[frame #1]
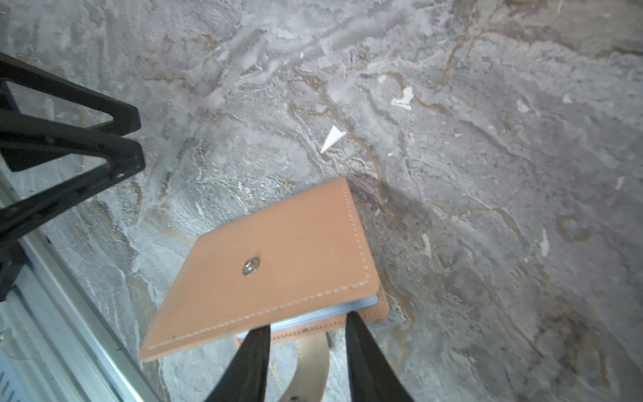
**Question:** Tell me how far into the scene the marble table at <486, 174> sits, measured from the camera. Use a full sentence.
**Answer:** Measured from the camera, the marble table at <486, 174> is 12.4 cm away.

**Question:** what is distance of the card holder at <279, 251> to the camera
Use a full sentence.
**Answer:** The scene depth at the card holder at <279, 251> is 10.7 cm.

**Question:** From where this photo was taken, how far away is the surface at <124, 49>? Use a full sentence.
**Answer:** From where the picture was taken, the surface at <124, 49> is about 20.8 cm away.

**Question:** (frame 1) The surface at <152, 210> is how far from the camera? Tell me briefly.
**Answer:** The depth of the surface at <152, 210> is 18.4 cm.

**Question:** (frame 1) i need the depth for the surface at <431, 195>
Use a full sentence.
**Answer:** From where the picture was taken, the surface at <431, 195> is about 13.0 cm away.

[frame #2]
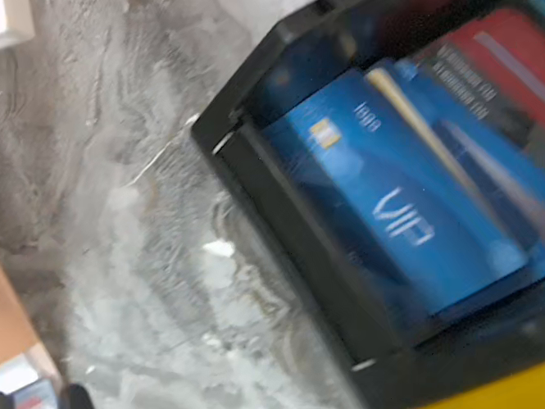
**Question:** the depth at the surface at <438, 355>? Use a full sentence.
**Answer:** The z-distance from the camera to the surface at <438, 355> is 21.3 cm.

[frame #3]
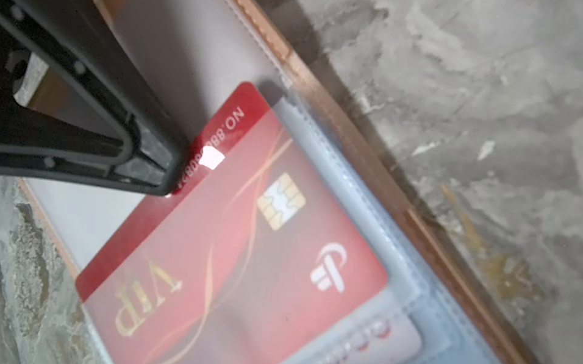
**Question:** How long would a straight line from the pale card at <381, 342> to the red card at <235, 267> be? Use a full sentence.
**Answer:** The distance of the pale card at <381, 342> from the red card at <235, 267> is about 3.6 cm.

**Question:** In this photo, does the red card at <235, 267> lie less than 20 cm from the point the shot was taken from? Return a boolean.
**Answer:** True

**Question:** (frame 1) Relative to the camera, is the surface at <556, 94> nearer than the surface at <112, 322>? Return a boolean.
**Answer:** True

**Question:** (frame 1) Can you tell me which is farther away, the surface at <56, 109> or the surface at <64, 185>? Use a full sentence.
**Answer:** Of the pair the surface at <56, 109> and the surface at <64, 185>, the one farther out is the surface at <56, 109>.

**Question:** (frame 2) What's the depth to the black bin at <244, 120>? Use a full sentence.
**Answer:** In camera coordinates, the black bin at <244, 120> has a depth of 24.2 cm.

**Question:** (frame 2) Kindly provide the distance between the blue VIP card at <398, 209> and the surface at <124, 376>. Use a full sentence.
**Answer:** The straight-line distance between the blue VIP card at <398, 209> and the surface at <124, 376> is 13.2 cm.

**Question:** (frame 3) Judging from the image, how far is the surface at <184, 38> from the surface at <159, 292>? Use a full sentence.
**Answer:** Between the surface at <184, 38> and the surface at <159, 292>, the distance is 6.5 cm.

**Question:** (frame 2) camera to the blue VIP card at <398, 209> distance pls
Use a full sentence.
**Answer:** In camera coordinates, the blue VIP card at <398, 209> has a depth of 26.6 cm.

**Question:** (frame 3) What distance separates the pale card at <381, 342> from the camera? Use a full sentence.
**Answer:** The camera is separated from the pale card at <381, 342> by 8.4 cm.

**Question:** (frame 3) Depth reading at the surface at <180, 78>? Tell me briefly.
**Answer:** The depth of the surface at <180, 78> is 11.3 cm.

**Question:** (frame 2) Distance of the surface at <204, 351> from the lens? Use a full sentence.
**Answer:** The camera sees the surface at <204, 351> at a depth of 26.1 cm.

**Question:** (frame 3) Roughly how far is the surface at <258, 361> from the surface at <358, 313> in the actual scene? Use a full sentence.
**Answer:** The segment joining the surface at <258, 361> and the surface at <358, 313> has a length of 2.7 cm.

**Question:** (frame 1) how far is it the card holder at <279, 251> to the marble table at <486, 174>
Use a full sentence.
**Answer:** As the crow flies, the card holder at <279, 251> to the marble table at <486, 174> is 12.0 cm.

